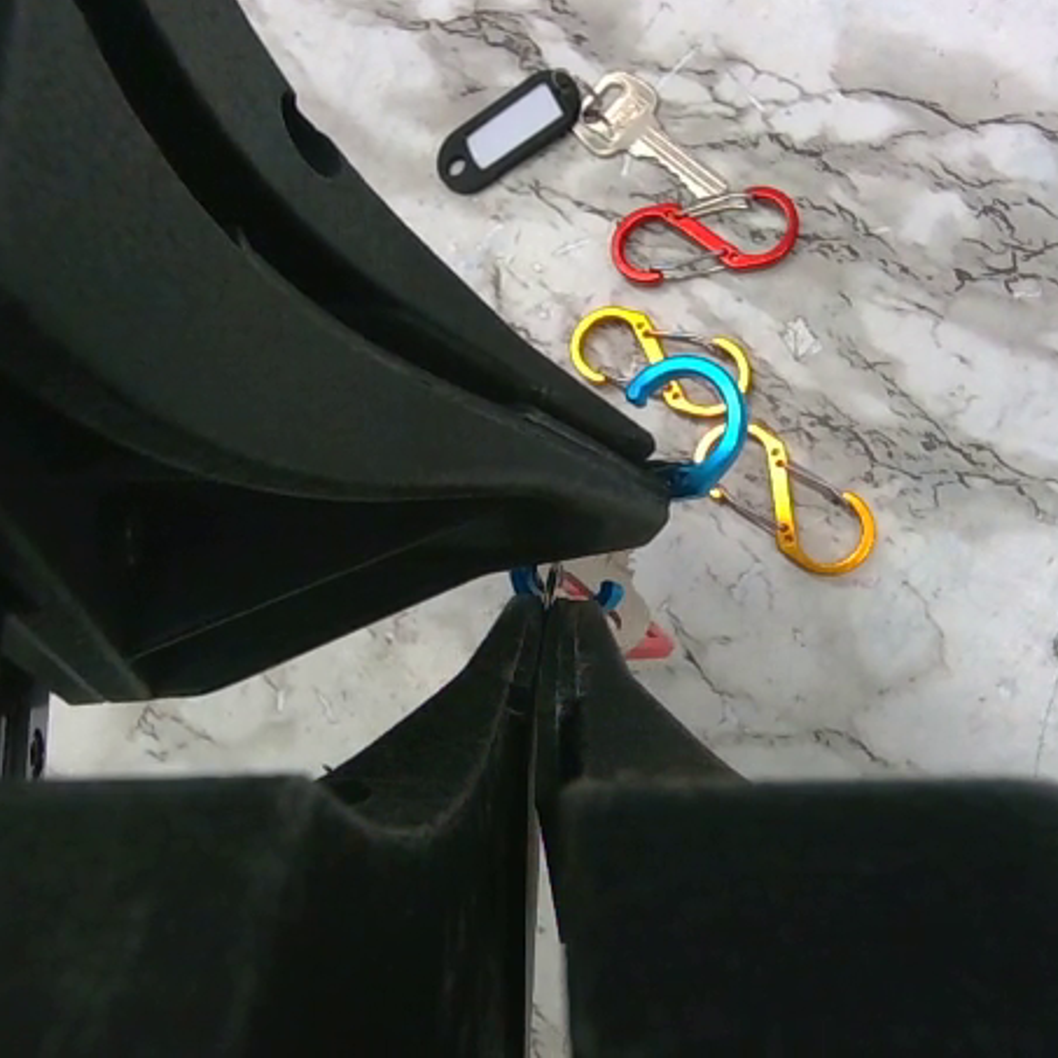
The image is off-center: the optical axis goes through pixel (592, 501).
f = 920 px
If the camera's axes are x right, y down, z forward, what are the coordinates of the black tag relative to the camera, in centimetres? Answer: (-1.8, -11.6, 27.2)
